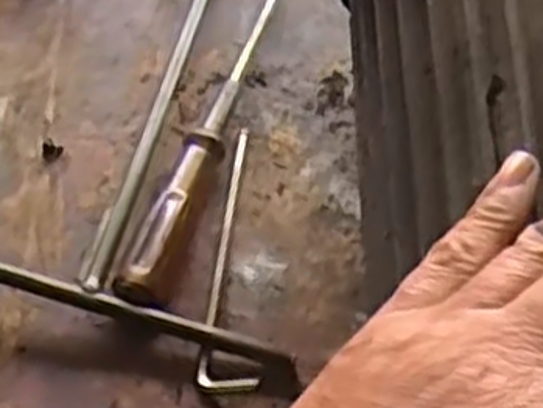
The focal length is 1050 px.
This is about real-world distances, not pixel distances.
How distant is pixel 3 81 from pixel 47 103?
0.03m

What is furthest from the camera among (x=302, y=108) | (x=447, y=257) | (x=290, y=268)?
(x=302, y=108)

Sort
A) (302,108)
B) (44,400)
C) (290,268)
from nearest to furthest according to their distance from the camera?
1. (44,400)
2. (290,268)
3. (302,108)

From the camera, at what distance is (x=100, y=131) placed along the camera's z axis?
0.55m

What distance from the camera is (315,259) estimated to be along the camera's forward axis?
0.52 metres

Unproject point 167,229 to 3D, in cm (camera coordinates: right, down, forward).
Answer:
(-5.0, 1.2, 49.9)

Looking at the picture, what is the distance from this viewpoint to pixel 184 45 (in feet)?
1.90

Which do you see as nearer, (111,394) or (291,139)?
(111,394)

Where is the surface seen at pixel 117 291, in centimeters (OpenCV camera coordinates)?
(-7.2, 4.1, 48.7)

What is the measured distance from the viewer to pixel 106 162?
542 millimetres

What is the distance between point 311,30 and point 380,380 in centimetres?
35.8

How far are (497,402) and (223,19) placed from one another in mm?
394

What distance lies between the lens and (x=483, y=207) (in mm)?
331

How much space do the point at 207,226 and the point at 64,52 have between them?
0.14 m

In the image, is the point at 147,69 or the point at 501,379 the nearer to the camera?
the point at 501,379

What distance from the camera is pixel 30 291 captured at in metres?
0.49

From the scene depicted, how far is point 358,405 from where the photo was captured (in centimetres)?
27.8

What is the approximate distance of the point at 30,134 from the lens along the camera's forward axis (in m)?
0.55

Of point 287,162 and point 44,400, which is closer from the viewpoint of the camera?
point 44,400

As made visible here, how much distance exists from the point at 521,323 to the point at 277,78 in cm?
33.3

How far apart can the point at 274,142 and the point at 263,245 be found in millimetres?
64

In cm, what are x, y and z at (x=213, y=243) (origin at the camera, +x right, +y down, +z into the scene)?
(-2.9, 2.0, 52.2)

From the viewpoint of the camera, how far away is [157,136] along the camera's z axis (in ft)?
1.79
